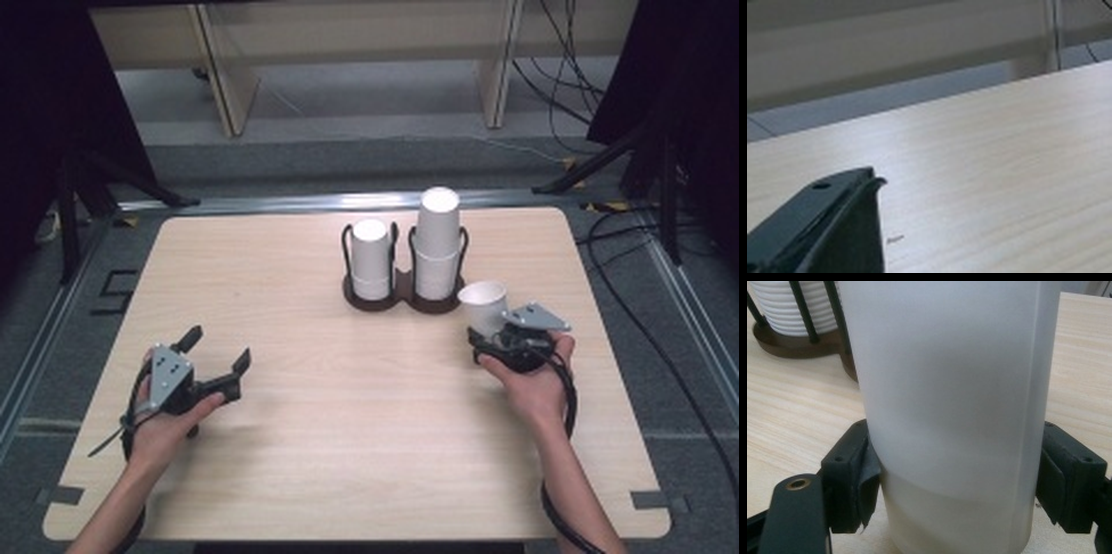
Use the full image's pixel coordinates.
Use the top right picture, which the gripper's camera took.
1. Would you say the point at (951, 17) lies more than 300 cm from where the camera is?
No.
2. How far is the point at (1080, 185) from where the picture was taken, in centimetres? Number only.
26.6
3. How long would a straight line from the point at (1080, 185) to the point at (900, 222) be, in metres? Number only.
0.097
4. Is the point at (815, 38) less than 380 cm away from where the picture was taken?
Yes.
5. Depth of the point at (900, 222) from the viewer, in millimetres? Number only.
271
